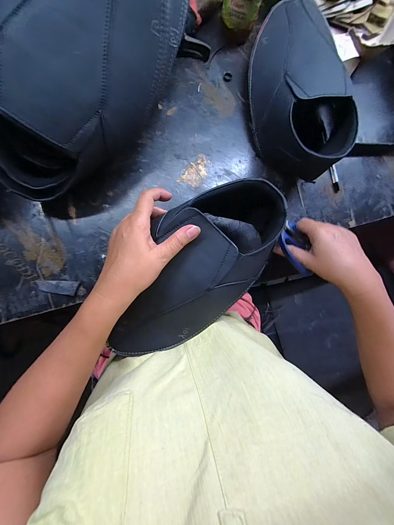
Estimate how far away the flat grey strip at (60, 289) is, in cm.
32.5
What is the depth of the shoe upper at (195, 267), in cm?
31.2
